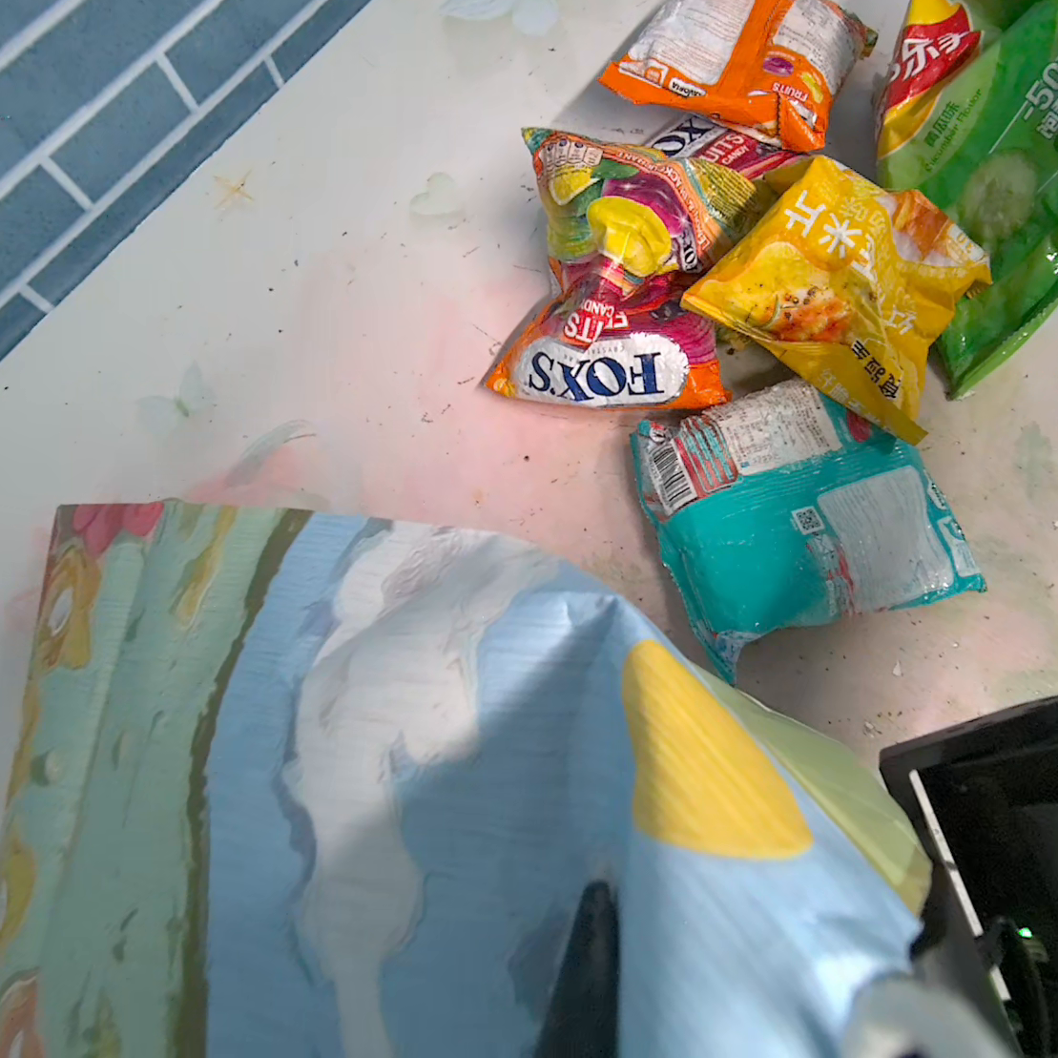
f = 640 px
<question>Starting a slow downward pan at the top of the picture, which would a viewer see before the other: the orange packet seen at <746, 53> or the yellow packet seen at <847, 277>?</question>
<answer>the orange packet</answer>
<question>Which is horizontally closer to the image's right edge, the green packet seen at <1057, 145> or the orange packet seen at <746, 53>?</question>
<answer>the green packet</answer>
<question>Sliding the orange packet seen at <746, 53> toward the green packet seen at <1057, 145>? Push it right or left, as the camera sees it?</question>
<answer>right</answer>
